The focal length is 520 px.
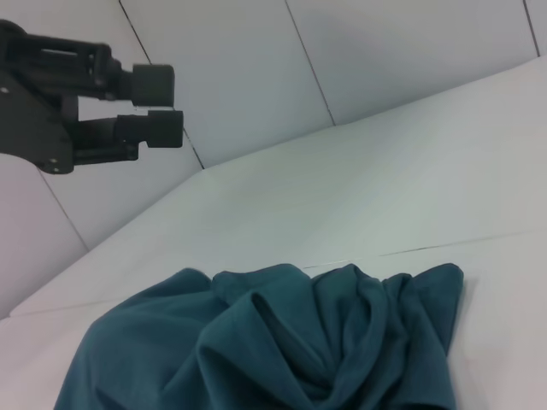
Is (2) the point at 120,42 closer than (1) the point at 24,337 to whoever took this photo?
No

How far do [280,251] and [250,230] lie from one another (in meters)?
0.13

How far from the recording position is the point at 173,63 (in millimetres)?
1252

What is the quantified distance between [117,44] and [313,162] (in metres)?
0.61

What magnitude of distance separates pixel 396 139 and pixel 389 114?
0.19m

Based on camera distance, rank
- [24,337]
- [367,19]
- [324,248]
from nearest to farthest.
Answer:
[324,248] < [24,337] < [367,19]

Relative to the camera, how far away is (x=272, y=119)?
117.3 cm

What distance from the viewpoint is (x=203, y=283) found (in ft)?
1.53

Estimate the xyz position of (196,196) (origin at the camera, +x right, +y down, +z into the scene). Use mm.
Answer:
(-169, -23, 1063)

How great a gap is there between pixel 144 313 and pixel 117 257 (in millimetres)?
548

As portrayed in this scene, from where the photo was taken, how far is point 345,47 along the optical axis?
102.0cm

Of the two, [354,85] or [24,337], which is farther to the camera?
[354,85]

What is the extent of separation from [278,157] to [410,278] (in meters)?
0.71

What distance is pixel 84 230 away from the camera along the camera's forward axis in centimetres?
101.8

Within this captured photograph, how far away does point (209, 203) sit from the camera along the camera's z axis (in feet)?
3.10

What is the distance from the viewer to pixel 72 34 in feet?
3.65

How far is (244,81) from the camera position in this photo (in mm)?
1169

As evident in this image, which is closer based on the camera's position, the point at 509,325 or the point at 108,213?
the point at 509,325

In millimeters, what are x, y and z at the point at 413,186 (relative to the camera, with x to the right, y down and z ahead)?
(152, -23, 586)

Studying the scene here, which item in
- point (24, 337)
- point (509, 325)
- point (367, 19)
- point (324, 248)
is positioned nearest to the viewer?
point (509, 325)

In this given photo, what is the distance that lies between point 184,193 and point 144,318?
32.12 inches

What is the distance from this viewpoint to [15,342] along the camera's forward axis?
689 millimetres

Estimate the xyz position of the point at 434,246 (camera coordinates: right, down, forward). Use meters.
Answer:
(0.132, 0.033, 0.441)
